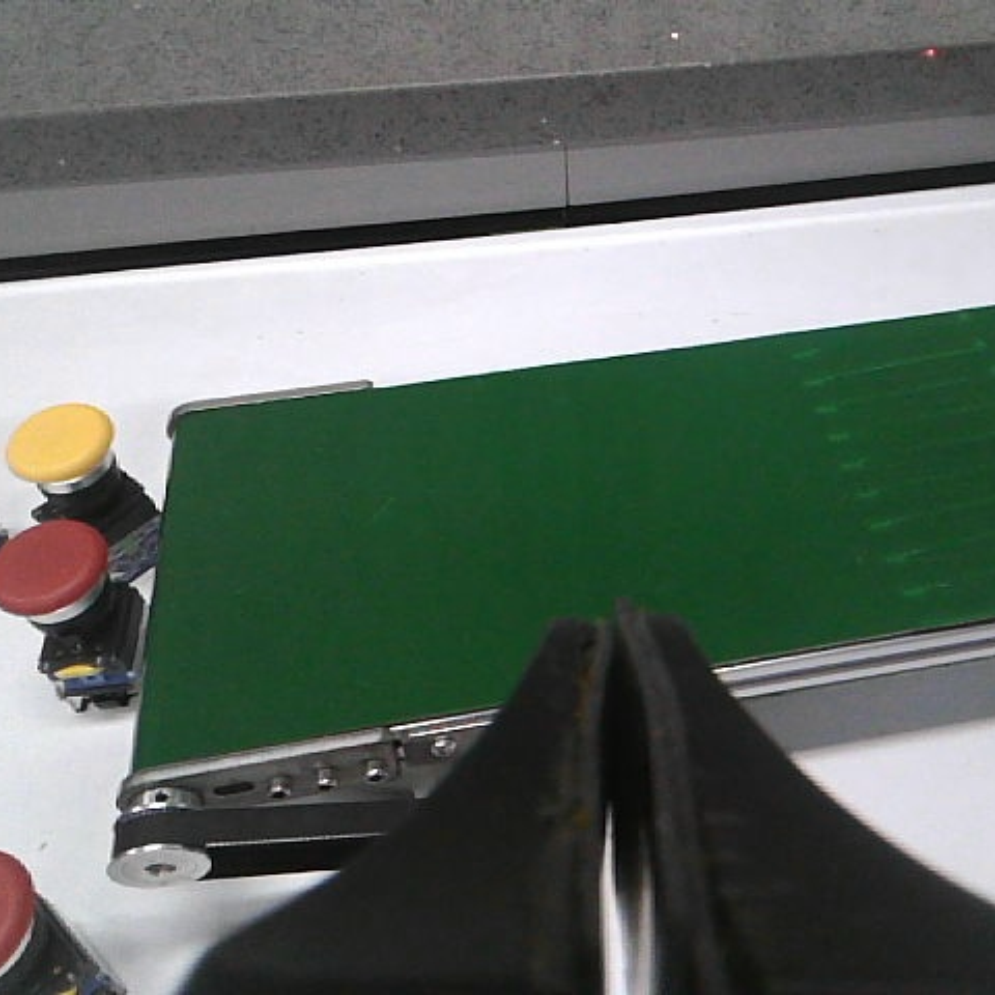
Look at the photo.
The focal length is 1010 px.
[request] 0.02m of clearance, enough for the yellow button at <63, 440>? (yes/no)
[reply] no
